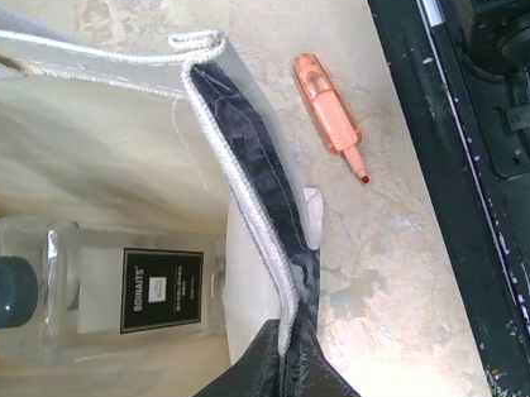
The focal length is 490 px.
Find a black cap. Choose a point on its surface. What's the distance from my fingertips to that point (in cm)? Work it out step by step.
Where the fingertips would meet: at (288, 331), depth ~ 14.8 cm
Black cap: at (4, 301), depth ~ 22.4 cm
Ahead = object depth - fingertip depth = 22.4 - 14.8 = 7.6 cm
Right of the fingertips ~ -13.5 cm
Down from the fingertips ~ 0.0 cm
Total distance = sqrt(ahead**2 + right**2 + down**2) = sqrt(7.6**2 + (-13.5)**2 + 0.0**2) = 15.5 cm
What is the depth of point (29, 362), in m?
0.256
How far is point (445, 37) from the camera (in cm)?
38.2
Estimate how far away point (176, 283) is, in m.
0.328
